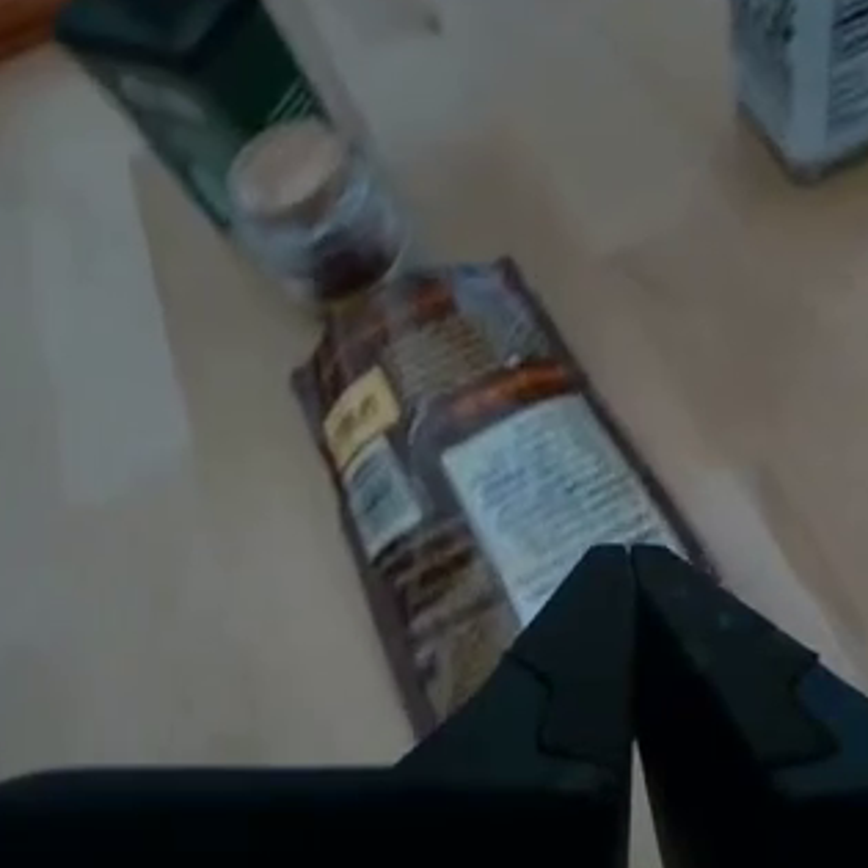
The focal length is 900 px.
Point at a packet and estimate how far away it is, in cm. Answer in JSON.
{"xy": [489, 472], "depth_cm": 21.7}
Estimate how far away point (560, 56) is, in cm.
30.3
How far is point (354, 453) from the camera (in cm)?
22.6
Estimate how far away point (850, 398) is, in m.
0.221
